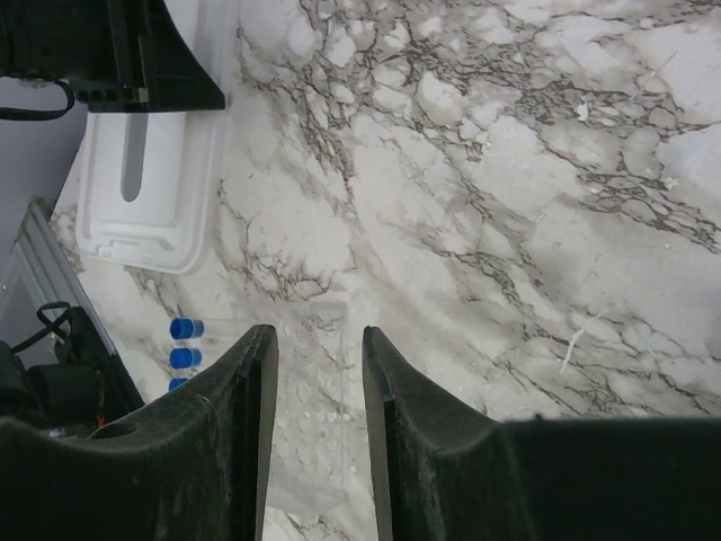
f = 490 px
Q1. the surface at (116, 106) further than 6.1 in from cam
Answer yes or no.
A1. Yes

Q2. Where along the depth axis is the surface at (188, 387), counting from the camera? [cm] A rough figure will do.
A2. 9

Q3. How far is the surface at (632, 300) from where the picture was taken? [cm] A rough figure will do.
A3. 24

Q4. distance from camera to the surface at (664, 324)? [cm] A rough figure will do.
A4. 23

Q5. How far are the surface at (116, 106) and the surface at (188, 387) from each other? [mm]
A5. 301

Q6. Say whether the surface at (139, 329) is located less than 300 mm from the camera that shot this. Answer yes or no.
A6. No

